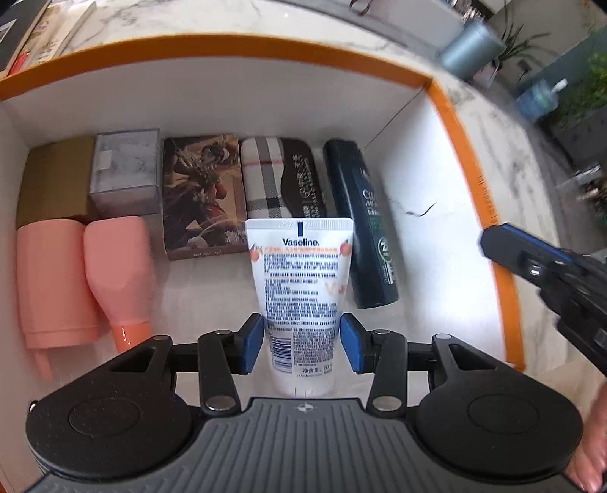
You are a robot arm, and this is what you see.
For this image, determine the depth of point (x=95, y=258). Answer in millimetres.
Roughly 123 millimetres.
For this image, determine the depth of point (x=268, y=277). Answer in millimetres.
Roughly 125 millimetres.
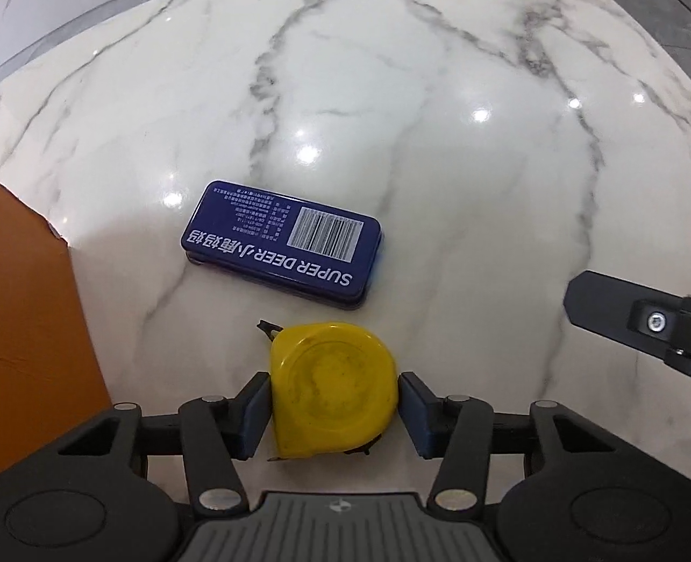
For this image, determine the depth of point (x=115, y=257). Answer in millimetres.
Roughly 191 millimetres.
For this image, determine the depth of point (x=30, y=95). Answer in millimetres.
Roughly 258 millimetres.
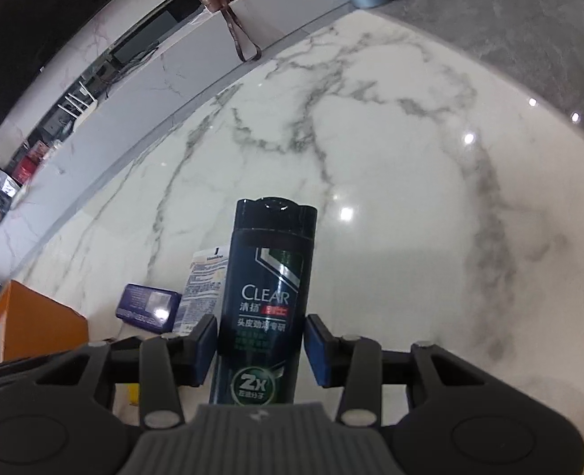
For this image, determine the depth of point (x=303, y=272). Answer in millimetres.
Roughly 142 millimetres.
For this image, determine the depth of point (x=491, y=102). Answer in millimetres.
Roughly 242 millimetres.
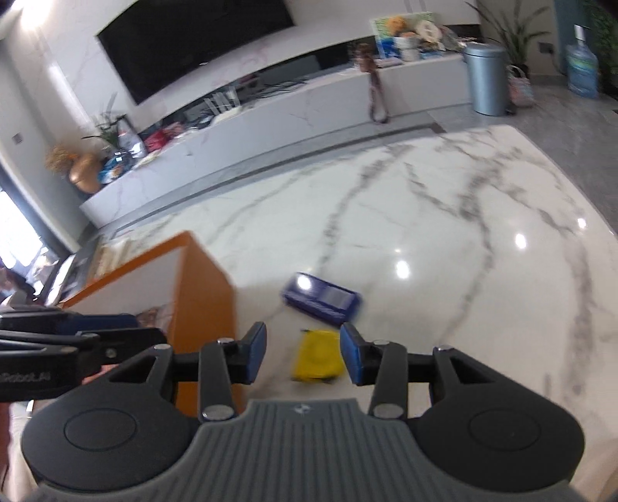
For this image, determine the depth of point (x=414, y=363). Answer in millimetres.
Roughly 82 millimetres.
For this image, determine the depth of point (x=337, y=76). Answer in millimetres.
Roughly 1428 millimetres.
